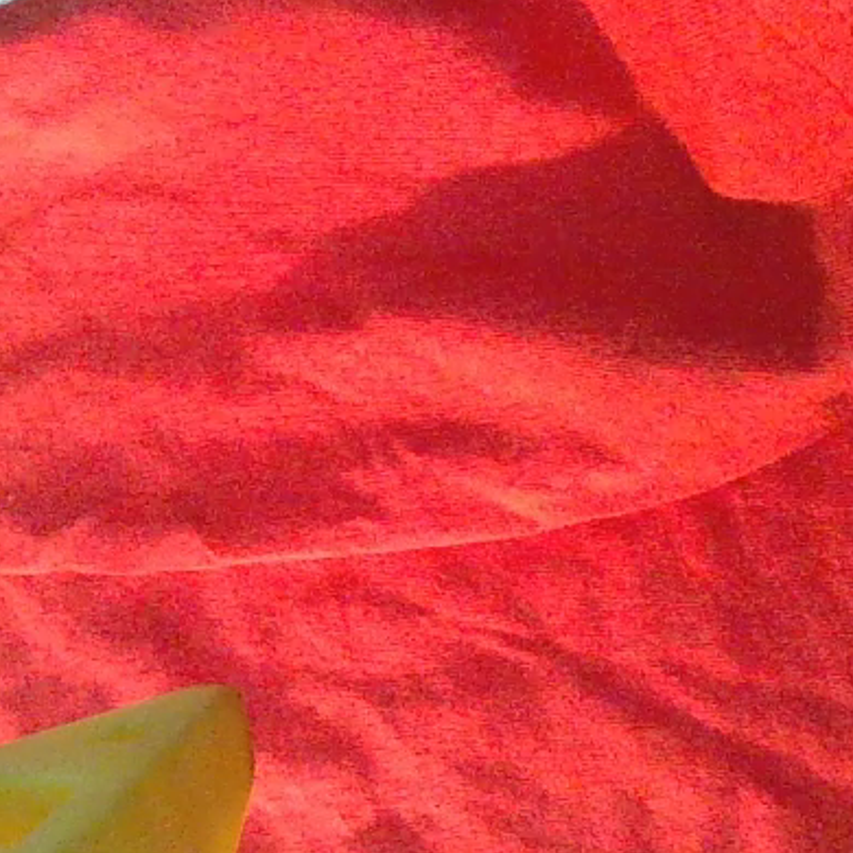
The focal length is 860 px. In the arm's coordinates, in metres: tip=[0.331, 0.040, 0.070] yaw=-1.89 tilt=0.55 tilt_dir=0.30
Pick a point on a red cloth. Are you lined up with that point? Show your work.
Red cloth: pixel (558, 335)
Spot straight below the gripper: (673, 605)
Gap right in the picture ≈ -0.013 m
Gap up in the picture ≈ 0.045 m
Picture right, in the arm's axes = (cos(yaw), sin(yaw)) = (cos(-1.89), sin(-1.89)) = (-0.314, -0.949)
Picture up, in the arm's axes = (-sin(yaw), cos(yaw)) = (0.949, -0.314)
Move = gap right × picture right + gap up × picture up = -0.013 × (-0.314, -0.949) + 0.045 × (0.949, -0.314) = (0.047, -0.002) m
Target = tip + move = (0.331, 0.040) + (0.047, -0.002) = (0.378, 0.038) m
Distance to move = √(0.047² + (-0.002)²) = 0.047 m
Lined up (within 0.02 m)? 0.047 ≥ 0.02, so no
